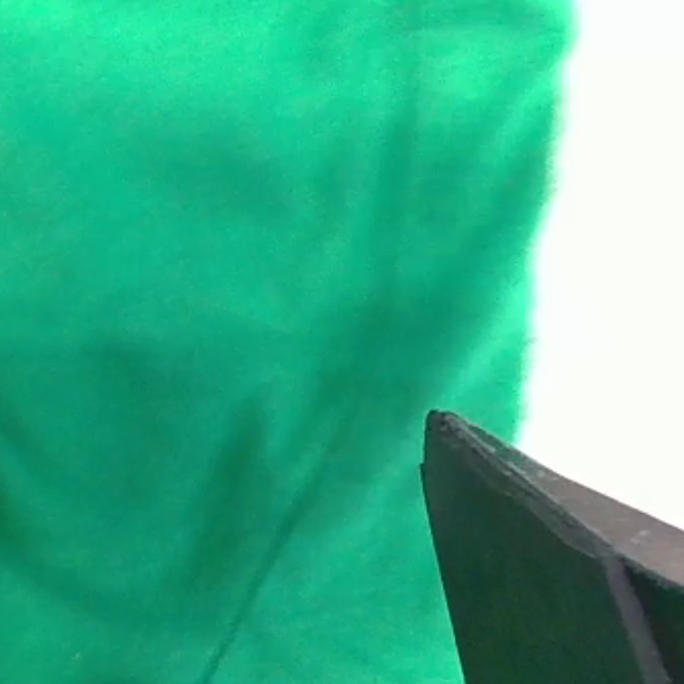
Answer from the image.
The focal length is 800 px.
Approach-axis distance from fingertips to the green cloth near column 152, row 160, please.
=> 2.0 inches ahead.
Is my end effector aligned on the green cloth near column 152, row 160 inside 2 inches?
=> yes
